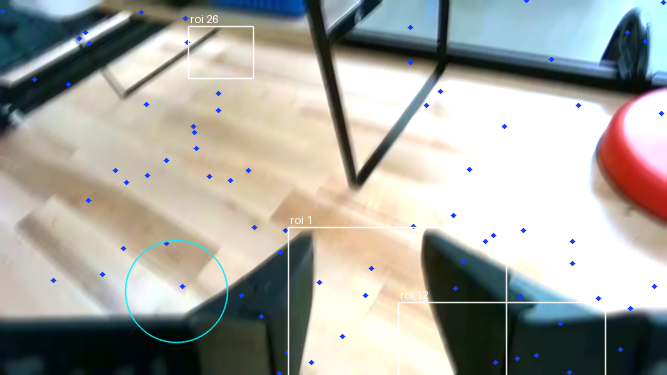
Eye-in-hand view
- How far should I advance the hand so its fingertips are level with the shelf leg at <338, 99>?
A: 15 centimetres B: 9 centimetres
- A: 15 centimetres
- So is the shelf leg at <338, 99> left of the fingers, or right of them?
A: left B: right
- A: left
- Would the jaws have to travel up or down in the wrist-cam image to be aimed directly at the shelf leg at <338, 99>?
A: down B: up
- B: up
